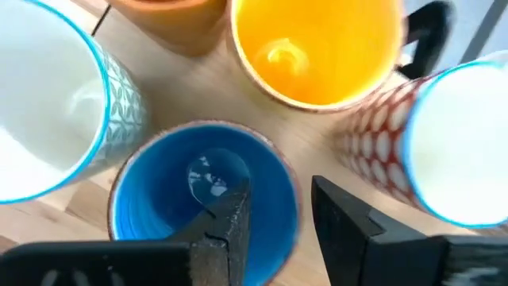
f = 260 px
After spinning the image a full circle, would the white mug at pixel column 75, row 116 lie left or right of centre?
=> left
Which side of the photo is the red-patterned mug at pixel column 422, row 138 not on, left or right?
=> left
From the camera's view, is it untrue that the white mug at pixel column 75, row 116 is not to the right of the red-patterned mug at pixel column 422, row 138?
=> no
